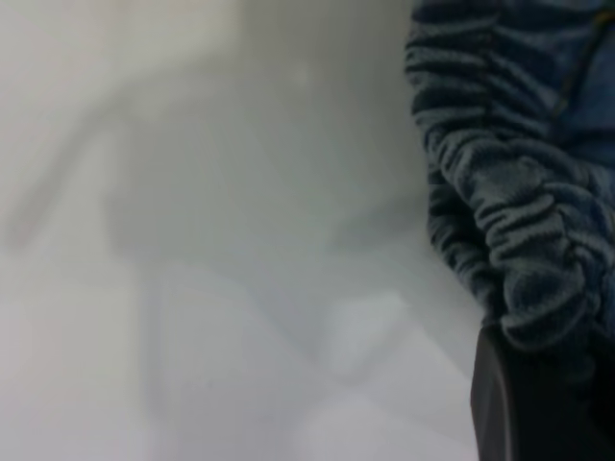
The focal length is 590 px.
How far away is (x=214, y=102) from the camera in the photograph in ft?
0.828

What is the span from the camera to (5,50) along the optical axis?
23.9 centimetres

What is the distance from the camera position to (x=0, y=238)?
0.849 ft

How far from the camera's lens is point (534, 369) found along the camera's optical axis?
0.352 ft

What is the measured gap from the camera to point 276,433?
296mm

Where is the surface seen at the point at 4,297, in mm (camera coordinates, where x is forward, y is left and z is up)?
(266, 138, -27)

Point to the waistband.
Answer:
(509, 221)

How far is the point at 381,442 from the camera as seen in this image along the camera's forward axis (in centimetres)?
29.9

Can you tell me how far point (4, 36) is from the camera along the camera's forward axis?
0.237 meters

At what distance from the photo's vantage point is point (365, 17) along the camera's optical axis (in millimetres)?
248
